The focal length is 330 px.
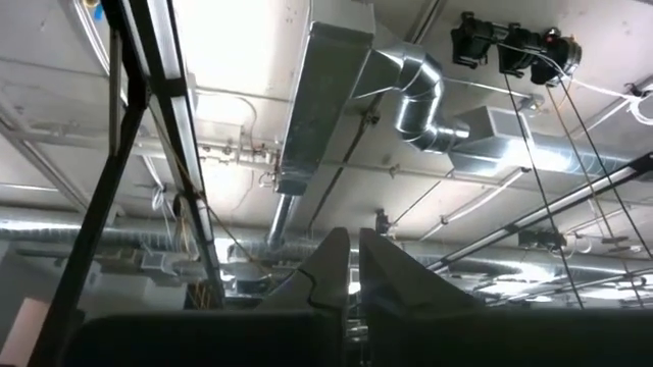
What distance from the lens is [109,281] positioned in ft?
12.807

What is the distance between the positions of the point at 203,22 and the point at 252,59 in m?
0.306

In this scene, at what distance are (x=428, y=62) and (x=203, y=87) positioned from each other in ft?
4.314

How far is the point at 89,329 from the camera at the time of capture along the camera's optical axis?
0.034 m

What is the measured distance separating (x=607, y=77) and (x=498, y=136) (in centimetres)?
63.0

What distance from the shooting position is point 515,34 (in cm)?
162.7

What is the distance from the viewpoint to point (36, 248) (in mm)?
3682

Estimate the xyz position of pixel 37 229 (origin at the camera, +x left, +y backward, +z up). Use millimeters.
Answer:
(3126, -3561, -483)

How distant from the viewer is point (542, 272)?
392.1 cm

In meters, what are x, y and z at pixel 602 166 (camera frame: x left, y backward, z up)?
(-2.034, -2.378, 0.139)

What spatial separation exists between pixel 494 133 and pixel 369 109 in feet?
2.627

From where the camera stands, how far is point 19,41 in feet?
5.979

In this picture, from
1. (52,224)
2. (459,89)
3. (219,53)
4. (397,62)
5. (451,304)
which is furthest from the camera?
(52,224)

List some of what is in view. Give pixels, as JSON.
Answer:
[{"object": "ceiling", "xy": [355, 209]}]

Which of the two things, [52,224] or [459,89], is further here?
[52,224]

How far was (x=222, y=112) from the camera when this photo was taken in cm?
220.8

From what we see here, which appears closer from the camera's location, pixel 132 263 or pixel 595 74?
pixel 595 74

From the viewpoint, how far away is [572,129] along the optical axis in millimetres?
2209
